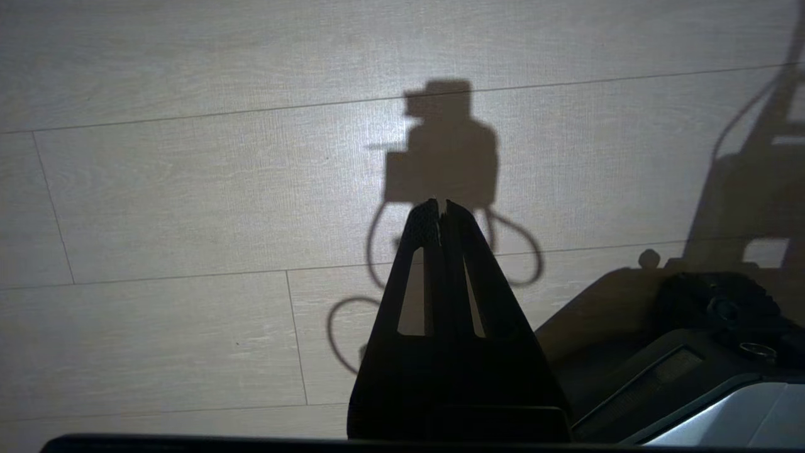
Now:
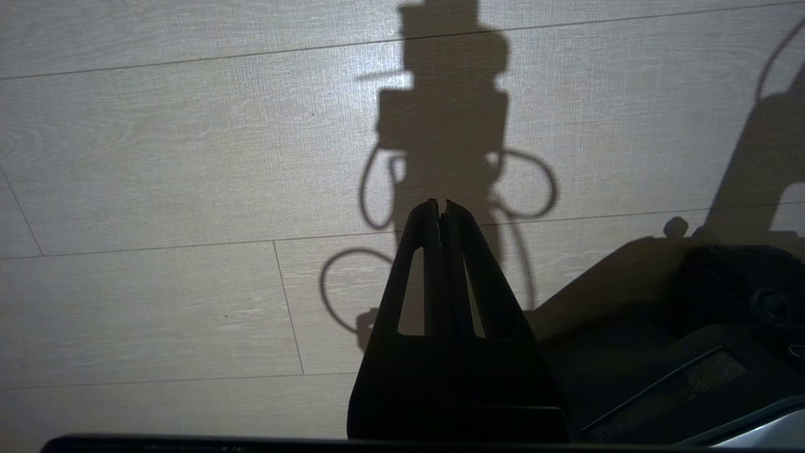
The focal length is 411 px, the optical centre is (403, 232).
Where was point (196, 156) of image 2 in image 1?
[223, 194]
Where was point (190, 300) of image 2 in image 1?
[205, 327]
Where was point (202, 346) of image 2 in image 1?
[211, 375]
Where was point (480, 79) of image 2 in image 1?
[469, 129]
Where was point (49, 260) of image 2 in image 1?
[79, 288]
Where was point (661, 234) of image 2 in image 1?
[637, 265]
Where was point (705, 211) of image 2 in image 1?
[674, 243]
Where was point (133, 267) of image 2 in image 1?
[155, 295]
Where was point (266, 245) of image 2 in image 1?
[279, 274]
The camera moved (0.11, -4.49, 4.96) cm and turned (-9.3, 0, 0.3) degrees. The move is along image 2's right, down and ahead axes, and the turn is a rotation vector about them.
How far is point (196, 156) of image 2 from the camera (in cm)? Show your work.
Match in image 1: (223, 194)
Lens distortion: small
Without the rotation = (223, 194) rotated by (9.3, 0, -0.3) degrees = (217, 126)
Disparity in y = 126 - 156 = -30 px
Pixels from centre = 126 - 232 = -106 px
Depth = (focal length * move down - pixels from centre * move ahead) / disparity = (411 * (-4.49) - (-106) * 4.96) / (-30) = (-1845.39 - (-525.76)) / (-30) = -1319.63 / (-30) = 44.0 cm
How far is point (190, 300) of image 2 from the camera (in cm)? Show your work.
Match in image 1: (205, 327)
Lens distortion: small
Without the rotation = (205, 327) rotated by (9.3, 0, -0.3) degrees = (210, 260)
Disparity in y = 260 - 300 = -40 px
Pixels from centre = 260 - 232 = 28 px
Depth = (focal length * move down - pixels from centre * move ahead) / disparity = (411 * (-4.49) - 28 * 4.96) / (-40) = (-1845.39 - 138.88) / (-40) = -1984.27 / (-40) = 49.6 cm
